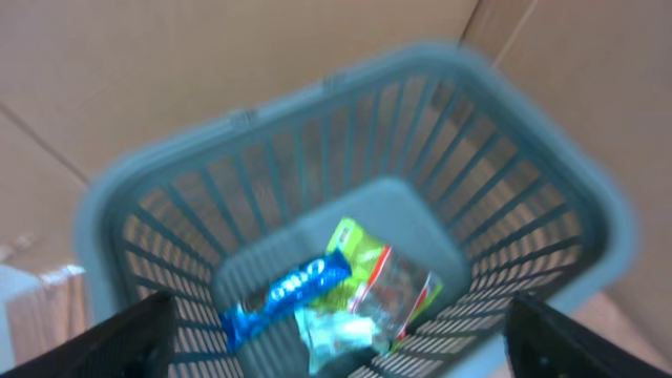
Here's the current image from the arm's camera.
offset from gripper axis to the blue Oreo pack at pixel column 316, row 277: Left by 1.2 in, then down by 9.7 in
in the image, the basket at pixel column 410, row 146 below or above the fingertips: Above
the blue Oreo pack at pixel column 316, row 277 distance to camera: 18.7 in
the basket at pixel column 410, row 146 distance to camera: 20.3 in
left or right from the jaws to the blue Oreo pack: Left
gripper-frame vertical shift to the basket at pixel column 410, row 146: Down by 3.8 in
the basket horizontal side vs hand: Right
